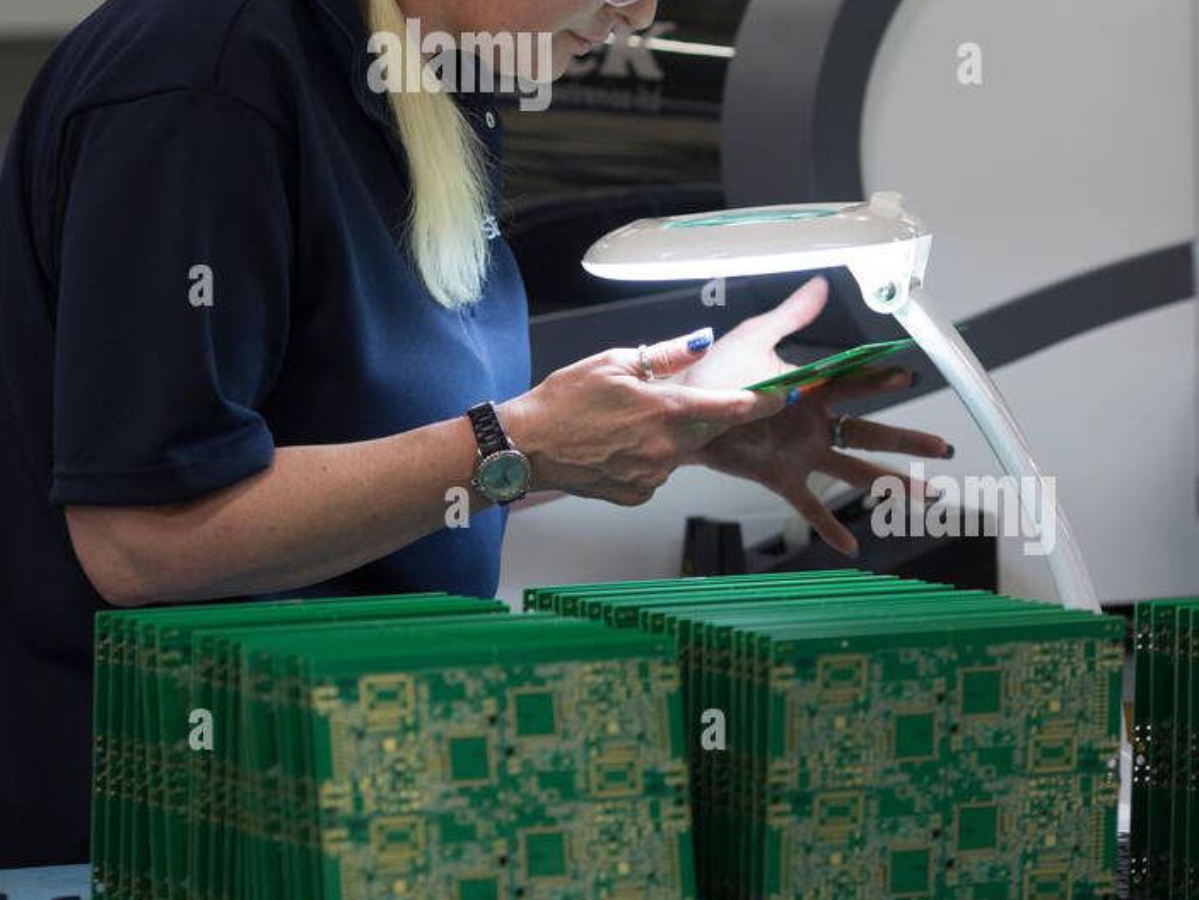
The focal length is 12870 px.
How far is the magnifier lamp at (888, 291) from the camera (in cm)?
722.7
